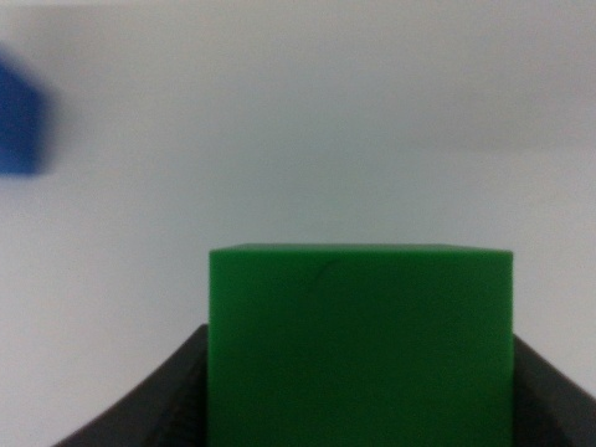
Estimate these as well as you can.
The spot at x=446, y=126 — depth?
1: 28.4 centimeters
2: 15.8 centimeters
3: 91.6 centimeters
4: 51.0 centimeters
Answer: 1
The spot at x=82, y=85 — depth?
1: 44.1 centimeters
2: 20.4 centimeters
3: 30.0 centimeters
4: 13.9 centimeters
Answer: 3
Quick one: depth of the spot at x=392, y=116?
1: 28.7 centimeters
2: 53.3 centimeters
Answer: 1
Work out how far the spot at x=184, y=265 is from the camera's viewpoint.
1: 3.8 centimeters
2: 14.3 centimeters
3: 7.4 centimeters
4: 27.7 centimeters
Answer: 4
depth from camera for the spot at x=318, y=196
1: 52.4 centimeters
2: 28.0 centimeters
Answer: 2
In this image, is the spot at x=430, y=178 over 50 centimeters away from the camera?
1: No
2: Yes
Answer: 1
